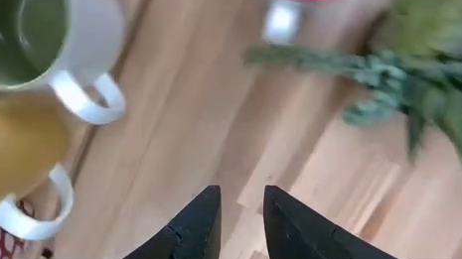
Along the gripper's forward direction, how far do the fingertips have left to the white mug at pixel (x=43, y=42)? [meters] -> 0.197m.
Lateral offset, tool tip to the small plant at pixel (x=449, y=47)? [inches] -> Right: 6.0in.
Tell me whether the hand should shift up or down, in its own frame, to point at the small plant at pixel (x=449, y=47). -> Up.
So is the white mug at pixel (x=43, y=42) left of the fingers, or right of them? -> Left.
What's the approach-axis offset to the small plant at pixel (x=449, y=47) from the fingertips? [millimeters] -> 139mm.
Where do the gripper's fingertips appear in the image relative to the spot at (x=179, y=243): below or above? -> Above.
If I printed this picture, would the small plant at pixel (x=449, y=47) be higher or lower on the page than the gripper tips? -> Higher.
